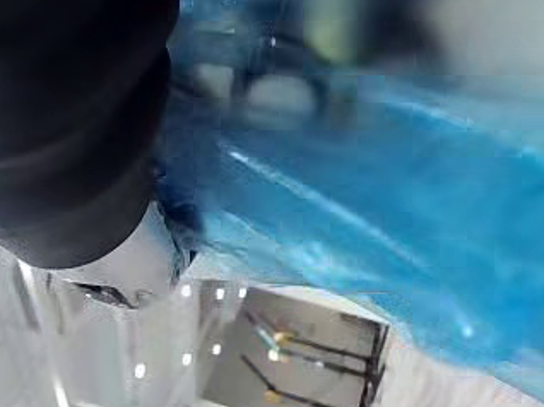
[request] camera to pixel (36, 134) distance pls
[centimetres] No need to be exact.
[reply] Approximately 7 cm.
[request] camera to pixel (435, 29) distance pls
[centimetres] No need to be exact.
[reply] Approximately 12 cm.
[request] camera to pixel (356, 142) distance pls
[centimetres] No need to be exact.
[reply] Approximately 13 cm.
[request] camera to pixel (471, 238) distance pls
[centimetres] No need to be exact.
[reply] Approximately 13 cm.
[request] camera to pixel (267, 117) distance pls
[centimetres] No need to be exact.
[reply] Approximately 13 cm.
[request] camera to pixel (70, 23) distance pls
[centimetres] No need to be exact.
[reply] Approximately 7 cm.
